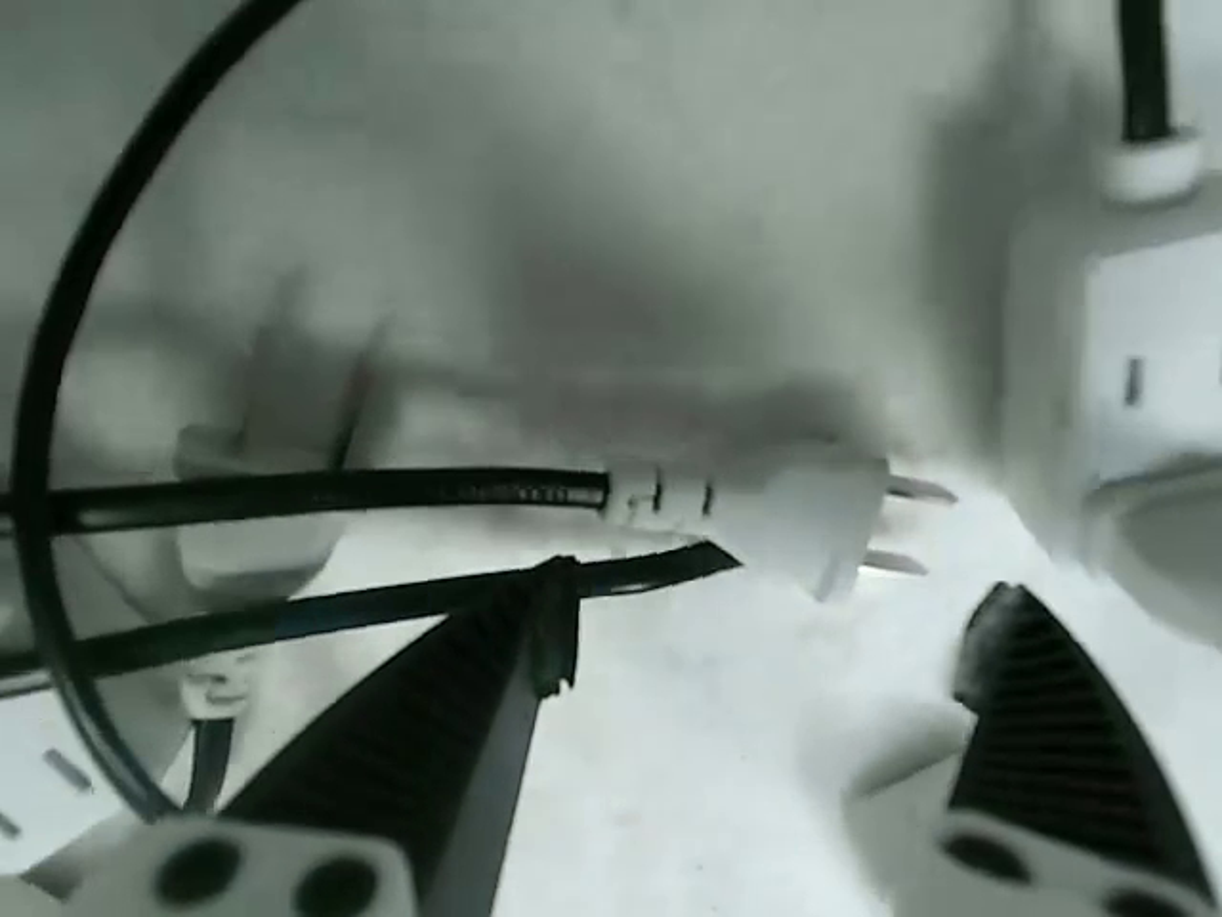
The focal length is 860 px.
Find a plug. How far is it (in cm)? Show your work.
Pixel: (795, 520)
Endpoints: (752, 567), (796, 451)
Size in pixels = sqrt((796 - 752)^2 + (567 - 451)^2) = 124 px
True size ≈ 1.8 cm
Distance from the camera = focal length * true size / size in pixels = 860 * 1.8 / 124 = 12.5 cm
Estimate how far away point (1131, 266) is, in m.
0.10
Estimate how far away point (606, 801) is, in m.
0.15
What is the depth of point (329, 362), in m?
0.11
